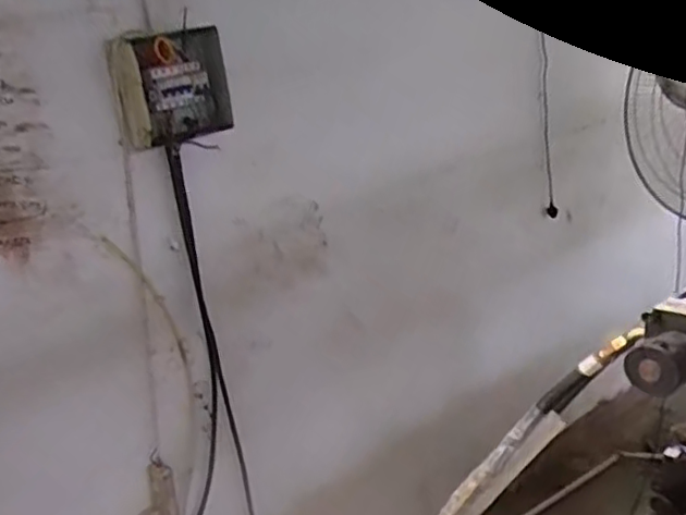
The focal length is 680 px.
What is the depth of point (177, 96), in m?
1.32
